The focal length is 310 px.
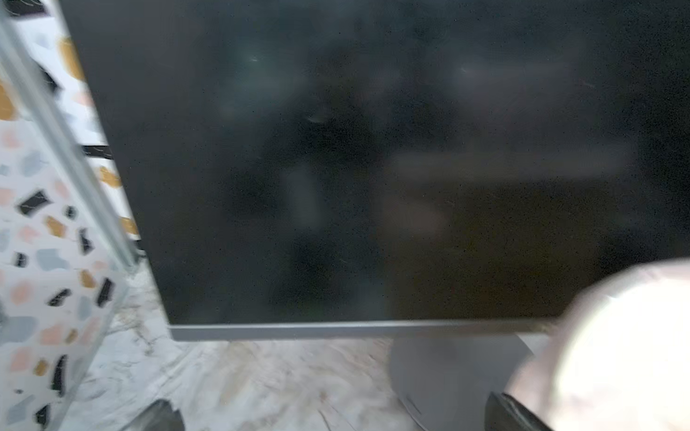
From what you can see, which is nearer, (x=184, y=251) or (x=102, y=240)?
(x=184, y=251)

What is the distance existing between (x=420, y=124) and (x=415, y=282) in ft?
0.344

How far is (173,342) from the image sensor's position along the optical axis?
453mm

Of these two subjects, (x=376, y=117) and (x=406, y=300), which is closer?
(x=376, y=117)

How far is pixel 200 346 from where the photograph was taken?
0.447 m

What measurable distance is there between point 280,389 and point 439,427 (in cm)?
20.2

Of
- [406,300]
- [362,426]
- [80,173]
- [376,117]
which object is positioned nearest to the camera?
[376,117]

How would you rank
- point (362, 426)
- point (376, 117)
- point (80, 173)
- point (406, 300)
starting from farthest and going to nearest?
point (80, 173) > point (362, 426) > point (406, 300) > point (376, 117)

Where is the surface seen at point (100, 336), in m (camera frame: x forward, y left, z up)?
(0.461, 0.376, -0.175)

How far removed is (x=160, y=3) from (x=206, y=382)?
0.411m

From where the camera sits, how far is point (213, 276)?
0.727 feet

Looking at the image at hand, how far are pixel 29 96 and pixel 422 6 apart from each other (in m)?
0.551

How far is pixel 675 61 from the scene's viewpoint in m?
0.172

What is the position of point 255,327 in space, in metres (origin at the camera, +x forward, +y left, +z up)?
(0.242, 0.071, -0.083)

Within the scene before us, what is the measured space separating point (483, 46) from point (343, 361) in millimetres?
386

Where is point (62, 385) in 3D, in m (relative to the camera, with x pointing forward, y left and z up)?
(0.444, 0.425, -0.239)

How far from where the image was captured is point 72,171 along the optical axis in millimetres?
492

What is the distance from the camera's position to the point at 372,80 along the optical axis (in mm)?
171

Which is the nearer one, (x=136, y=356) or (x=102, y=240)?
(x=136, y=356)

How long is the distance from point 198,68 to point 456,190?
0.524 ft

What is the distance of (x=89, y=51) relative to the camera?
0.154 metres

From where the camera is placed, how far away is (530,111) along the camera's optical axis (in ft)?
0.593

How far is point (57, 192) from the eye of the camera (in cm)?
47.2
